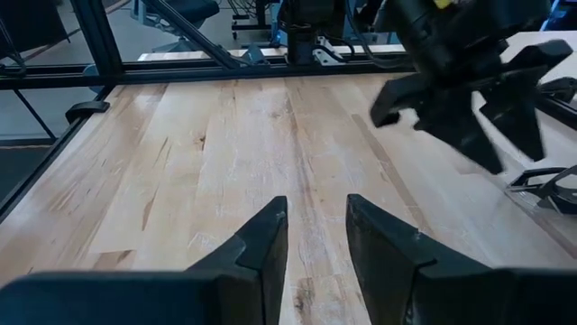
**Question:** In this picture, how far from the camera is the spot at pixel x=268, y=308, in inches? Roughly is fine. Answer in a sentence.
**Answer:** Looking through the camera, the spot at pixel x=268, y=308 is about 3 inches away.

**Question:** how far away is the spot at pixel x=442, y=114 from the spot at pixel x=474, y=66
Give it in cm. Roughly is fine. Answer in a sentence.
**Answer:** The estimated distance from the spot at pixel x=442, y=114 to the spot at pixel x=474, y=66 is 4 centimetres.

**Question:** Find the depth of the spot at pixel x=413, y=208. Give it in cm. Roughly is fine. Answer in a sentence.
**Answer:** In camera coordinates, the spot at pixel x=413, y=208 has a depth of 30 centimetres.

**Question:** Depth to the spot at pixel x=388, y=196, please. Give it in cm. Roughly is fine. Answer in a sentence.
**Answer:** Along the camera's viewing axis, the spot at pixel x=388, y=196 is 32 centimetres out.

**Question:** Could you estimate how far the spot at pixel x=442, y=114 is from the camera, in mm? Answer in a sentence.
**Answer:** The camera sees the spot at pixel x=442, y=114 at a depth of 253 millimetres.

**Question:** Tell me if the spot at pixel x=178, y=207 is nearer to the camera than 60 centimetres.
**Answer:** yep

